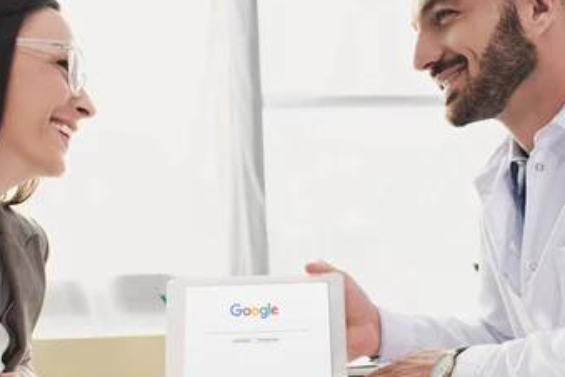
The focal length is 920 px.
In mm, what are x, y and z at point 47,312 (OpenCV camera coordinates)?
(-664, 351, 2585)

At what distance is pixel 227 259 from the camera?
2679 millimetres

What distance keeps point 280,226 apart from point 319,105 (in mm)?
384

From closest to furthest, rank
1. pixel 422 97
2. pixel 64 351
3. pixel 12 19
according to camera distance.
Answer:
pixel 12 19
pixel 64 351
pixel 422 97

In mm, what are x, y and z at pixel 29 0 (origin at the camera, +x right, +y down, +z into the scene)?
(-415, -307, 1501)

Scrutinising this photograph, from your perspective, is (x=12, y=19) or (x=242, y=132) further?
(x=242, y=132)

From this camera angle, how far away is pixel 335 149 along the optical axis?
2781 mm

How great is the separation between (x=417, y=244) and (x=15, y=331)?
1.58 metres

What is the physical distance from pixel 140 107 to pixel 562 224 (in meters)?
1.48

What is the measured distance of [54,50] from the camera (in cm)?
149

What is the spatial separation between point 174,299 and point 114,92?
4.61ft

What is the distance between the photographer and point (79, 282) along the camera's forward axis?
2.60 m

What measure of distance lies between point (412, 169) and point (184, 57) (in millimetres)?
767

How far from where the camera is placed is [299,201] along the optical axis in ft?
8.99

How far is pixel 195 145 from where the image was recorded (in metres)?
2.69

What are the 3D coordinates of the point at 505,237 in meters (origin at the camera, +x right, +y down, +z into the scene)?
(0.40, 0.09, 1.69)

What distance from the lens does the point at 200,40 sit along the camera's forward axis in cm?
274

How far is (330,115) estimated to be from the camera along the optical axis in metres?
2.79

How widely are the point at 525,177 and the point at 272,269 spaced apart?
3.68 feet

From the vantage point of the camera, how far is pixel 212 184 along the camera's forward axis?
8.83 ft

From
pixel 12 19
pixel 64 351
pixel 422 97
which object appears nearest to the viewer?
pixel 12 19

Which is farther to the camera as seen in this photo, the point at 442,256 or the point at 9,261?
the point at 442,256

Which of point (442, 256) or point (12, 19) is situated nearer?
point (12, 19)
